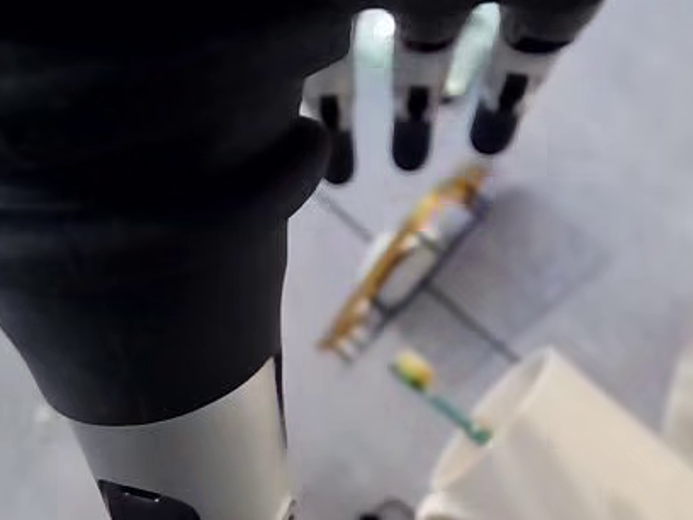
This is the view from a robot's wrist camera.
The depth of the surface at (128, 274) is 6.4 cm.
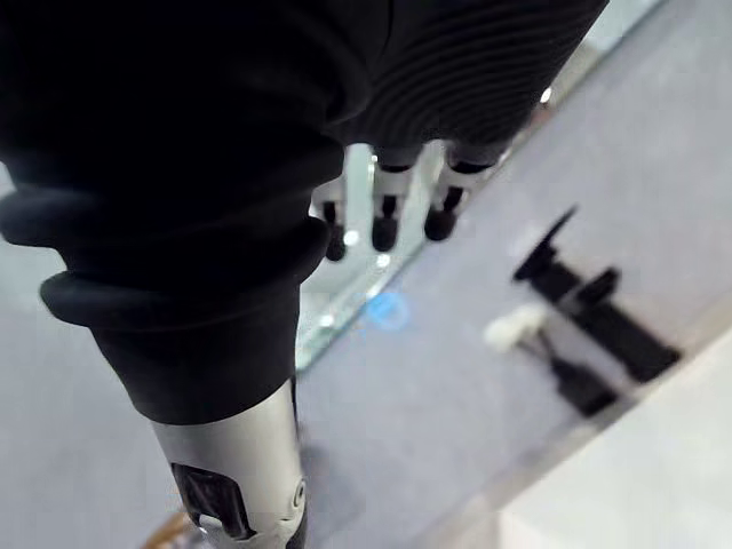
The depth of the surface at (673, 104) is 46.0 cm.
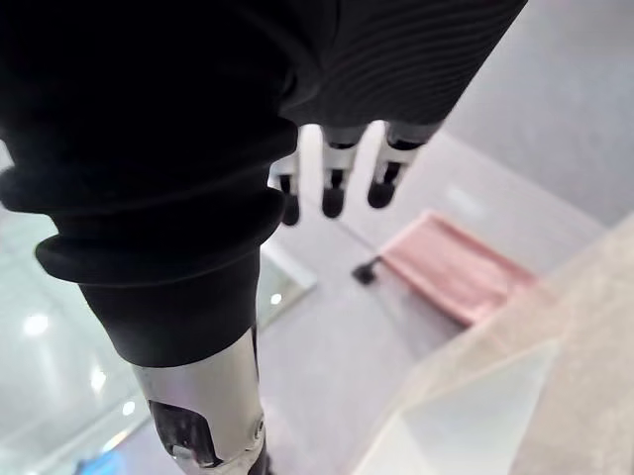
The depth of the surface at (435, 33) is 6.9 cm.
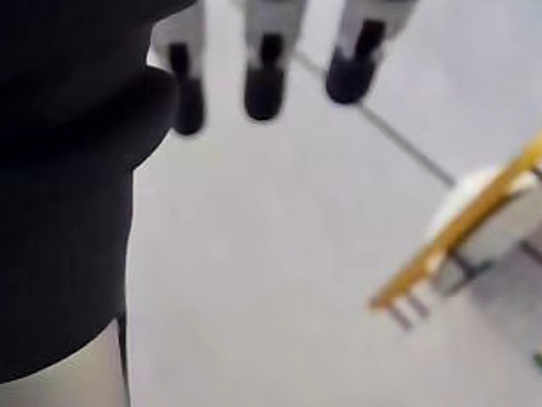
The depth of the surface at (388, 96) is 62.5 cm.
